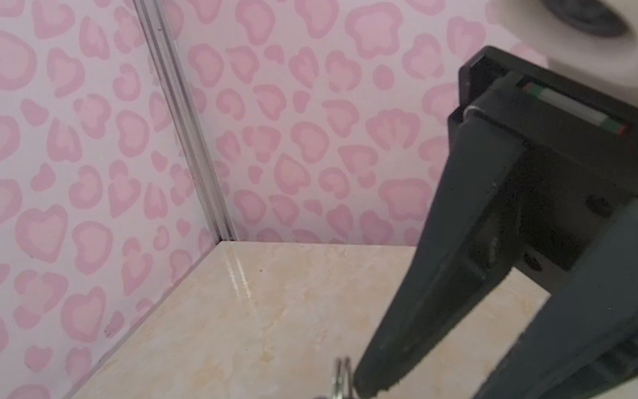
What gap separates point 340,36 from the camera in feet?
2.33

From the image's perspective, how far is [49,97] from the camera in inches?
26.38

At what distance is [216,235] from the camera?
0.96 metres

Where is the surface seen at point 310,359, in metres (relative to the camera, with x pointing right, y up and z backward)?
(-0.011, -0.178, -0.609)

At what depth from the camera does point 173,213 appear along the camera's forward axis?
34.21 inches

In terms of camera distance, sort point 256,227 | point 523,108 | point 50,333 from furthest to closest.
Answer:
point 256,227 > point 50,333 > point 523,108

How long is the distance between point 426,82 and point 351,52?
0.12 meters

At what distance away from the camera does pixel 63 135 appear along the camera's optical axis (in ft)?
2.26

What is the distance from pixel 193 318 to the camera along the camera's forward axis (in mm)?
740

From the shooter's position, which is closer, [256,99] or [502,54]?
[502,54]

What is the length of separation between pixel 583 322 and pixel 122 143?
77.2 centimetres

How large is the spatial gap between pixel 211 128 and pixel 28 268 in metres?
0.36

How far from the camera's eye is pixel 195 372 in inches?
25.32

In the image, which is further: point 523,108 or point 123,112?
point 123,112

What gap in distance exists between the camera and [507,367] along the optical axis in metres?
0.12

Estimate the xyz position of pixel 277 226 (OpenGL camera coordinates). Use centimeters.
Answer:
(-7.9, -4.3, -93.2)

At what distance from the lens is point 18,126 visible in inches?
25.01

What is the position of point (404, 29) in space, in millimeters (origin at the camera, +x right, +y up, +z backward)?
(123, 231, -671)

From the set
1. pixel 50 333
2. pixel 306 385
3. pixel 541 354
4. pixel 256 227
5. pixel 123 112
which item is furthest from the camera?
pixel 256 227

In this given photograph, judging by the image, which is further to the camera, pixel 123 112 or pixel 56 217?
pixel 123 112

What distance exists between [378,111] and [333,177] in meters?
0.14

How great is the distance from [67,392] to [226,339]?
23.0cm

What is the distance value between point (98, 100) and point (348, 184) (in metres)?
0.41
